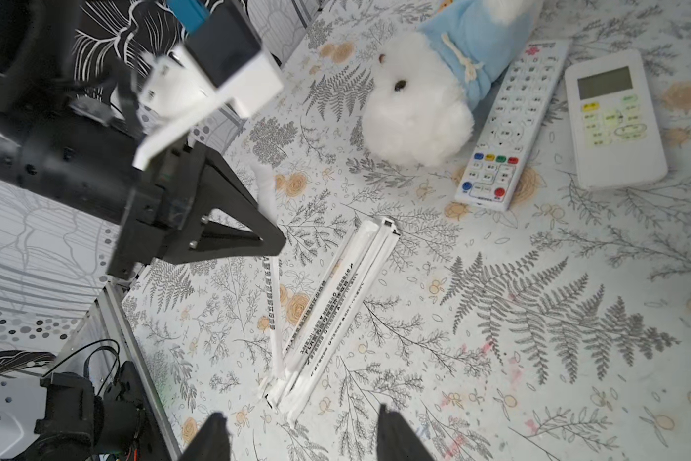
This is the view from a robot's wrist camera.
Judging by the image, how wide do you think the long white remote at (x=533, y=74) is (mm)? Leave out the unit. 48
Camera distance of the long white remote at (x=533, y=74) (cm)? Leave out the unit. 33.8
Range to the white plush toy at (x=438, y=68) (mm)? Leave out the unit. 321
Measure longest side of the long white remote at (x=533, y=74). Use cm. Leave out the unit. 17.9
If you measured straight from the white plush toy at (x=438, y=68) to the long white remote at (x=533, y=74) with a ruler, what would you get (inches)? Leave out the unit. 4.1
